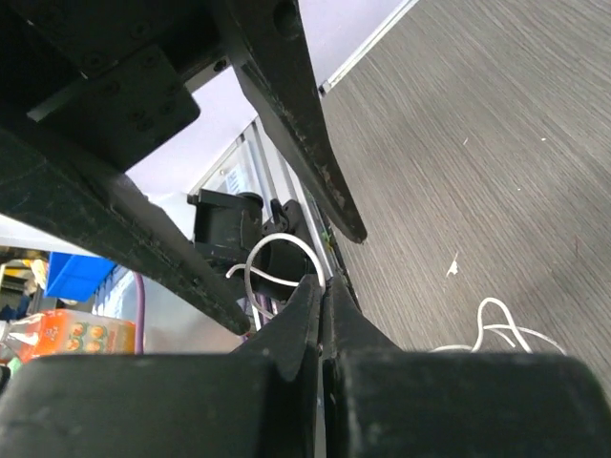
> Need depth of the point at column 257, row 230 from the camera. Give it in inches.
15 in
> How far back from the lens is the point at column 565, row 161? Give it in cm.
31 cm
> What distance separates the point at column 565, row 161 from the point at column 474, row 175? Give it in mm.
74 mm
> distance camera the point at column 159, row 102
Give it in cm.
14 cm
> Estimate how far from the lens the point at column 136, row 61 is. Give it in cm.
12 cm
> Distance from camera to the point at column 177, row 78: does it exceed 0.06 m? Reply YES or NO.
YES
